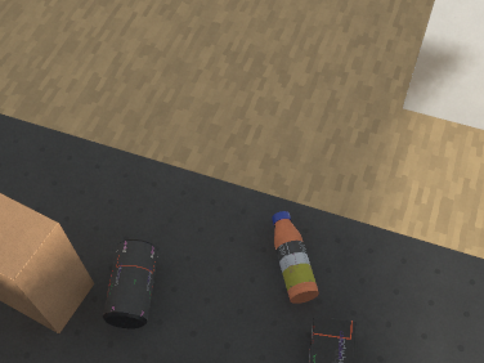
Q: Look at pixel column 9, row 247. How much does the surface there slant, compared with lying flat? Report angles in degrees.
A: 0
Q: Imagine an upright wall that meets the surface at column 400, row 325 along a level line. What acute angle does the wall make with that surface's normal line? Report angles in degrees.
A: 0
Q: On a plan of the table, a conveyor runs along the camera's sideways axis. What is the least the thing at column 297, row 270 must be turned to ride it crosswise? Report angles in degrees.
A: 10
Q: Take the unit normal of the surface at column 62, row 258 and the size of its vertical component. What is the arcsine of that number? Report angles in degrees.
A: 0
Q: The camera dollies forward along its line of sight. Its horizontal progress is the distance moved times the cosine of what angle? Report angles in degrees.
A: 59
